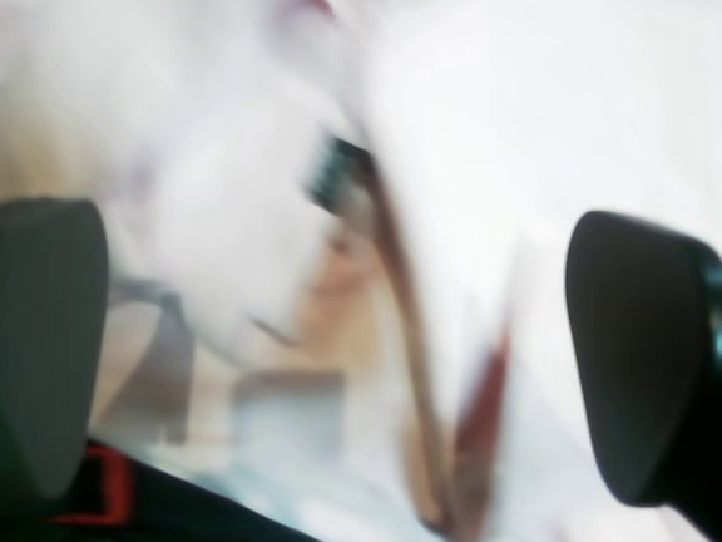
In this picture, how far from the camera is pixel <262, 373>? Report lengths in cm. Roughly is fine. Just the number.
22
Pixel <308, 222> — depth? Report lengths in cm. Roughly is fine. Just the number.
22
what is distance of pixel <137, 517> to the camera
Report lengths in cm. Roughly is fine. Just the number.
24
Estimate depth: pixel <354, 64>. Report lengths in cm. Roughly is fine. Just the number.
21
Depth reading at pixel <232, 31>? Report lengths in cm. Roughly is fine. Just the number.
21
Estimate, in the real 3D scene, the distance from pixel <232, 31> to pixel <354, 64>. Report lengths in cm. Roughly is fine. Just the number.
4
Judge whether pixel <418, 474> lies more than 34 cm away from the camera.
nope
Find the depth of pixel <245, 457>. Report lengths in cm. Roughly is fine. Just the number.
23
